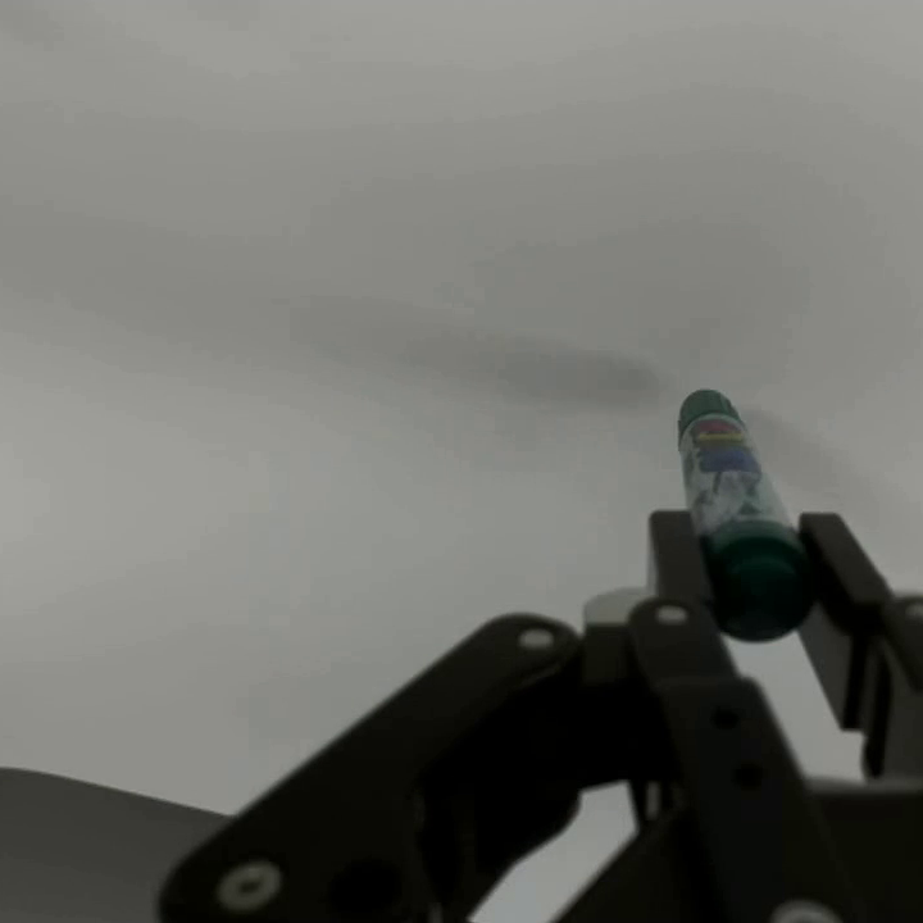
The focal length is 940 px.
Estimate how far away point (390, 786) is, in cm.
9.3
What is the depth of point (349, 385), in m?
0.285
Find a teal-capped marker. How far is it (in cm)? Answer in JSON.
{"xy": [745, 527], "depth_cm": 15.7}
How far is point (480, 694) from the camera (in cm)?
10.8
